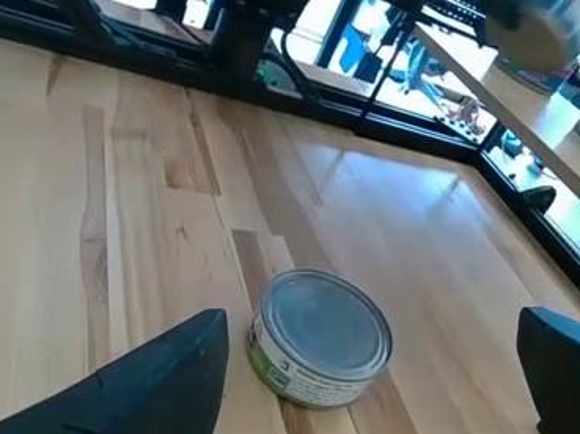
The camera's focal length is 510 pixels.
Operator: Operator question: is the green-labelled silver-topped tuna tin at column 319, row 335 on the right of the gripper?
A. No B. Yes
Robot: A.
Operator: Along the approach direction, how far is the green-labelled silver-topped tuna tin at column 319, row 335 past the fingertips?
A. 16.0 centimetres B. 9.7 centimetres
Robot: A.
